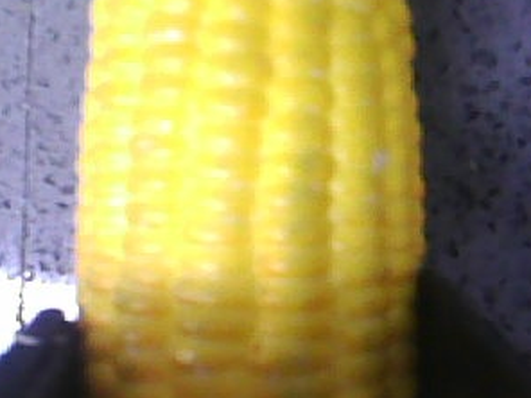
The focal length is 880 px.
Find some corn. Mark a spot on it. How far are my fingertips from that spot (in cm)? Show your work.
Where the fingertips would meet: pixel (257, 370), depth ≈ 11.7 cm
Corn: pixel (250, 216), depth ≈ 10.1 cm
Ahead = object depth − fingertip depth = 10.1 − 11.7 = -1.6 cm
Right of the fingertips ≈ -0.1 cm
Down from the fingertips ≈ -2.2 cm
Total distance = √(ahead² + right² + down²) = √((-1.6)² + (-0.1)² + (-2.2)²) = 2.7 cm
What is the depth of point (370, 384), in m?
0.102
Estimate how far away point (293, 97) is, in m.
0.104
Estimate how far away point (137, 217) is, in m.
0.103
